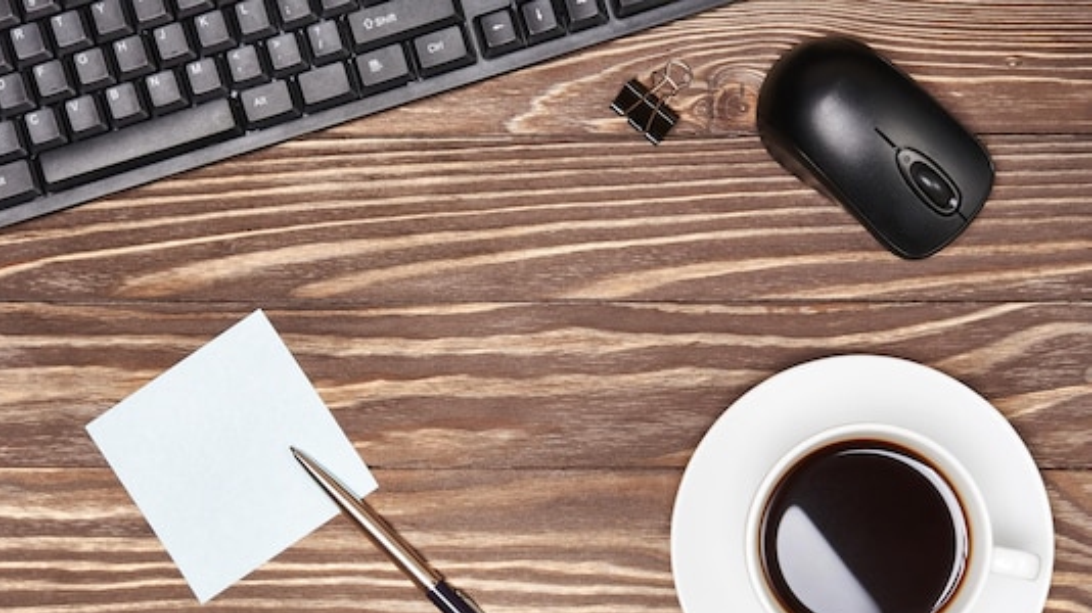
Teleop here, how wide is the black computer mouse located at (874, 144) so I can set the jaws, in meters? No need to be exact. Answer in JSON.
Answer:
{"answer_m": 0.06}
What's the straight distance from the black computer mouse located at (874, 144) over to the white saucer located at (729, 573), in meters? No need to be exact. Answer in JSON.
Answer:
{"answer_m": 0.19}
If you measured the black computer mouse located at (874, 144) with a tape, what would you get along its longest side, in meters? No need to be exact. Answer in JSON.
Answer:
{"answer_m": 0.10}
